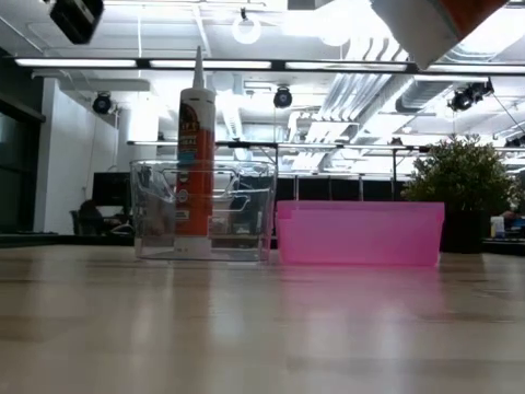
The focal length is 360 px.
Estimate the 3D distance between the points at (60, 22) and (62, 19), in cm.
0.6
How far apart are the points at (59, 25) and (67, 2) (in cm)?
2.6
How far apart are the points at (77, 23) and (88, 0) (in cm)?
5.3
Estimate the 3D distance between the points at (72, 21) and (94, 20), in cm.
3.1
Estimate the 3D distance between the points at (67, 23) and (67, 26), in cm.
0.4
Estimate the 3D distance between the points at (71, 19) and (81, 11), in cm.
3.0
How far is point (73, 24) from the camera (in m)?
0.322
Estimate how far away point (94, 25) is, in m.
0.347
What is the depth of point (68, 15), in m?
0.315
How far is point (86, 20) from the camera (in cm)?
34.5
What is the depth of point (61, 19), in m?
0.318
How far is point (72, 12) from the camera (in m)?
0.341
